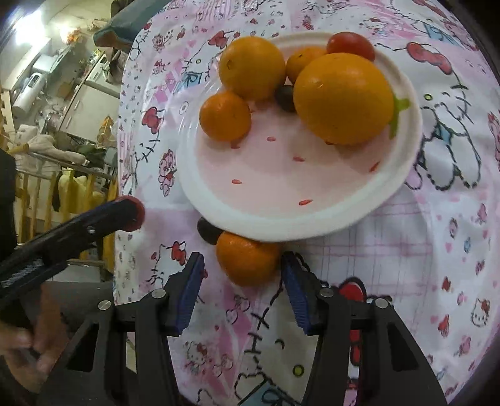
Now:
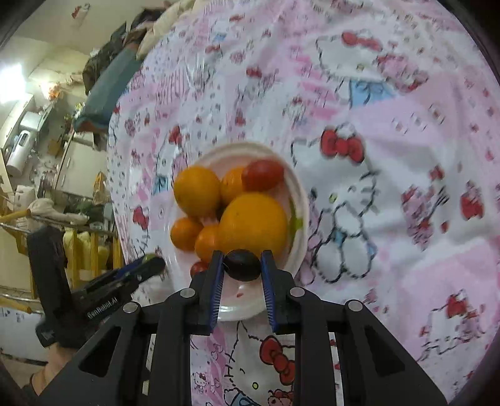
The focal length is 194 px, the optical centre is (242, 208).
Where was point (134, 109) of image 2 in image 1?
[167, 26]
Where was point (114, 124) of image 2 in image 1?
[141, 38]
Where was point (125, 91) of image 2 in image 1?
[161, 11]
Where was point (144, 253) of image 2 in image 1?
[146, 159]
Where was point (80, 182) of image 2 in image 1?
[86, 125]
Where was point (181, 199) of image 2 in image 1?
[231, 63]
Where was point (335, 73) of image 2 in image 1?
[408, 16]
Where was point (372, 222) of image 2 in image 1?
[470, 128]
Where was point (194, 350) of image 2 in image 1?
[197, 305]
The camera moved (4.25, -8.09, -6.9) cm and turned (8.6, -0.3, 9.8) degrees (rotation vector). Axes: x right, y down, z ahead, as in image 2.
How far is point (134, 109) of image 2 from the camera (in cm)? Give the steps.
In image 1: (167, 26)
Lens distortion: too large to triangulate
Depth ~ 38.7 cm
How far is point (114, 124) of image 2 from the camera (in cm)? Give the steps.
In image 1: (141, 38)
Lens distortion: too large to triangulate
Depth ~ 38.2 cm
